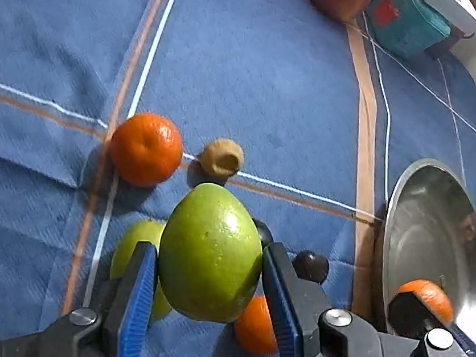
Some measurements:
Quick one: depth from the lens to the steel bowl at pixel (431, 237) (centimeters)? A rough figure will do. 31 centimeters
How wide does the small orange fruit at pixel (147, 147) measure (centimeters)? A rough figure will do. 4 centimeters
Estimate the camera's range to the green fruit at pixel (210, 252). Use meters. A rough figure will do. 0.11 meters
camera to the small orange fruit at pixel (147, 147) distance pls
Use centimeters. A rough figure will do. 17 centimeters
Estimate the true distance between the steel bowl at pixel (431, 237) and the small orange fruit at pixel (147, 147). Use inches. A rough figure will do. 12 inches
